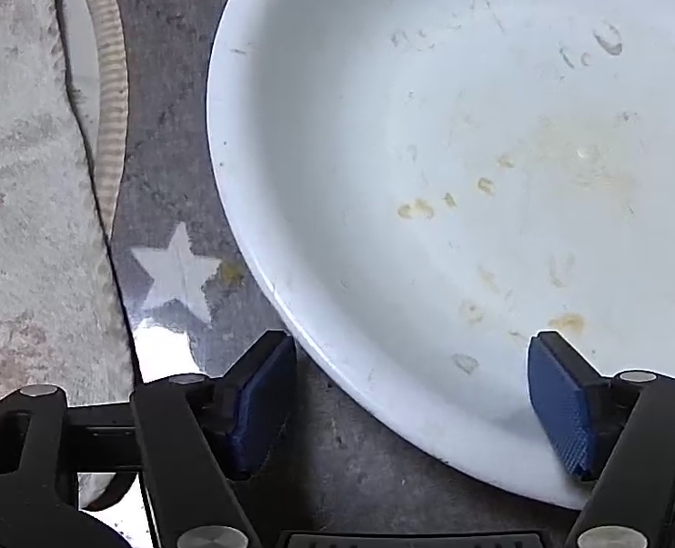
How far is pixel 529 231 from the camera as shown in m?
0.20

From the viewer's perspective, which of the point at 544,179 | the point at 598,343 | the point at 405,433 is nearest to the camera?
the point at 405,433

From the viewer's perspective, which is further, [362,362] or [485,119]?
[485,119]

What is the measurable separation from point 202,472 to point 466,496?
11.0 centimetres

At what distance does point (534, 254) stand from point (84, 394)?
13.4cm

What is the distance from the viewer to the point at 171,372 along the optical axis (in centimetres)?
18.4

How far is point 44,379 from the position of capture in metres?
0.18

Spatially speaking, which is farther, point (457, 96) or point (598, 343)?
point (457, 96)

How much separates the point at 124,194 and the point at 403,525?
0.13m

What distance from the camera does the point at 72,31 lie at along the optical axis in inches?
8.98

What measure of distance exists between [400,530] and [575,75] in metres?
0.16

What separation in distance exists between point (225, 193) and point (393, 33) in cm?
10.2

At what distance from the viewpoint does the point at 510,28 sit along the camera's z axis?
227 millimetres

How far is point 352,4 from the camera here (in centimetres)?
21.1

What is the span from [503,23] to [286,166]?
0.11m

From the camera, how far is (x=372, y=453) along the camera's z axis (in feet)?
0.58

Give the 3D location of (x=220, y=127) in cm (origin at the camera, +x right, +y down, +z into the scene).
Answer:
(-2.9, -3.6, 16.4)

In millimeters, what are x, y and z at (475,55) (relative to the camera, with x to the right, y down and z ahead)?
(47, -75, 223)

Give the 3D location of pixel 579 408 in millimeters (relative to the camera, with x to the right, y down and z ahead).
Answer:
(42, 25, 114)

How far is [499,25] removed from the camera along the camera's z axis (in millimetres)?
227

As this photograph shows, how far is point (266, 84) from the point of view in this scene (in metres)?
0.18

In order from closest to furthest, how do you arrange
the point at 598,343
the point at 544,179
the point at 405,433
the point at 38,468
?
the point at 38,468, the point at 405,433, the point at 598,343, the point at 544,179
